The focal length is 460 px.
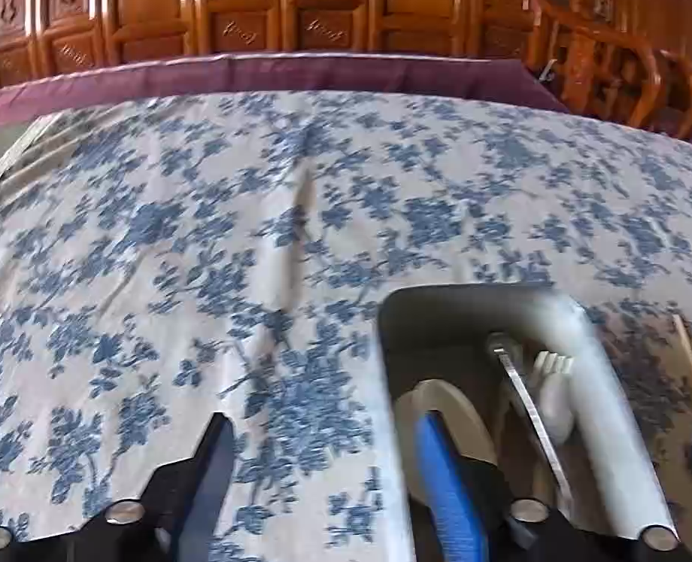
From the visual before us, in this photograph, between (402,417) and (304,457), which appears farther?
(304,457)

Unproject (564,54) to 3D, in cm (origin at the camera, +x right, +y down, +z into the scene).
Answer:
(54.3, -56.7, 95.9)

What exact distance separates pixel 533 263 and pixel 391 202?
5.11 inches

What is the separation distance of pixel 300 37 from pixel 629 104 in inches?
31.50

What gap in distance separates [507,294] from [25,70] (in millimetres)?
1418

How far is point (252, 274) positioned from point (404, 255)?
112 millimetres

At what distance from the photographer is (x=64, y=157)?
1.429ft

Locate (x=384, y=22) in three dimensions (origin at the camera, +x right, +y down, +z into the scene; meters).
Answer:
(0.105, -0.671, 1.064)

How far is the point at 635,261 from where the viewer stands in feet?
1.19

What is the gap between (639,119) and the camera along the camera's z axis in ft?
2.30

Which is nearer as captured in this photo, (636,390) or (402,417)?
(402,417)

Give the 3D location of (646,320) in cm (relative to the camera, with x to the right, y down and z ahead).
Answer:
(23.8, 2.8, 30.9)

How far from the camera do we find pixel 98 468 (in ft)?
0.67

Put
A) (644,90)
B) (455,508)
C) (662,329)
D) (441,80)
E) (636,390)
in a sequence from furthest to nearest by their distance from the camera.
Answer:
1. (441,80)
2. (644,90)
3. (662,329)
4. (636,390)
5. (455,508)

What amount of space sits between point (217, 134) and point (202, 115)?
6.0 centimetres

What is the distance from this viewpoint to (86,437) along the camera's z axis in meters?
0.22

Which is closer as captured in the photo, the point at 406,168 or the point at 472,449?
the point at 472,449

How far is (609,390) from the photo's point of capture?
0.669 ft

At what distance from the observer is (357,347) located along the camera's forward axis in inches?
10.91

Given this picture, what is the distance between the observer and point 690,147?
619 mm

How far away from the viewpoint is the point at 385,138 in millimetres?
480

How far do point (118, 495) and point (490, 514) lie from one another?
19.6 centimetres

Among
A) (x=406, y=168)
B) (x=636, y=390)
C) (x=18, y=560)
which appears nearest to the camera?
(x=18, y=560)
